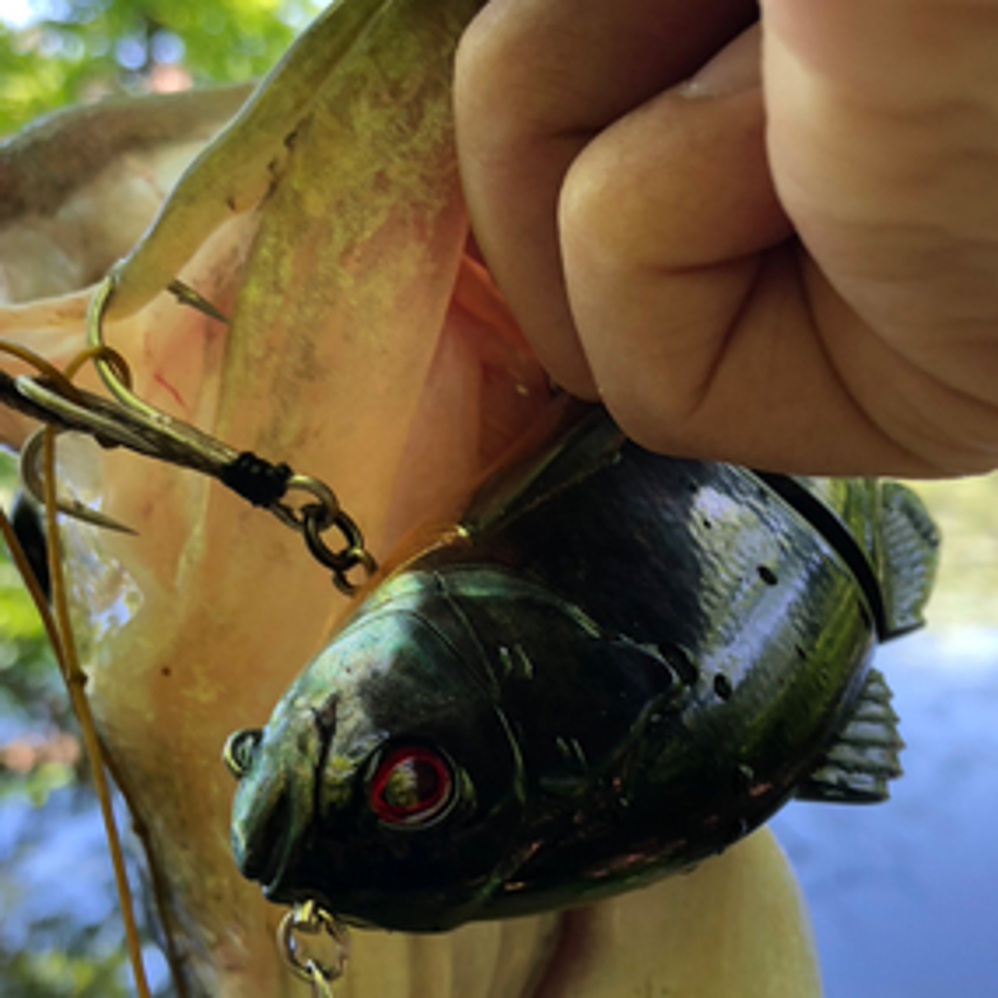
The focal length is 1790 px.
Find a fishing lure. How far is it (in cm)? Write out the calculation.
Pixel: (590, 691)
Endpoints: (239, 845), (933, 530)
Size in the image = √((933 - 239)² + (845 - 530)²) = 762 px
Actual size ≈ 7.5 cm
Depth = focal length × actual size / size in the image = 1790 × 7.5 / 762 = 17.6 cm
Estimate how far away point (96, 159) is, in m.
0.246
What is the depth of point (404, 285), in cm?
19.1
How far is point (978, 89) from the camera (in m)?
0.121
